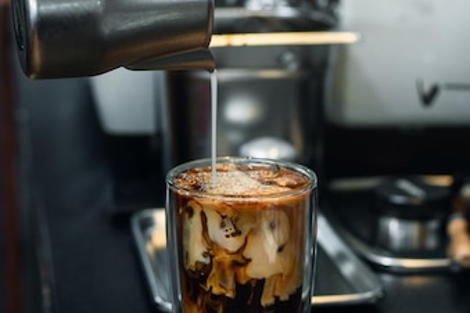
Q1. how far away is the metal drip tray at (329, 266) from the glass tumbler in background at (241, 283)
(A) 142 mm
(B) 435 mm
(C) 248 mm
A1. (C) 248 mm

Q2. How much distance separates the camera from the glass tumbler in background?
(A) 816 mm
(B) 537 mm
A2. (A) 816 mm

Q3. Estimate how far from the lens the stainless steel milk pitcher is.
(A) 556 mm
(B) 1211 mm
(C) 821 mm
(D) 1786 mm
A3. (C) 821 mm

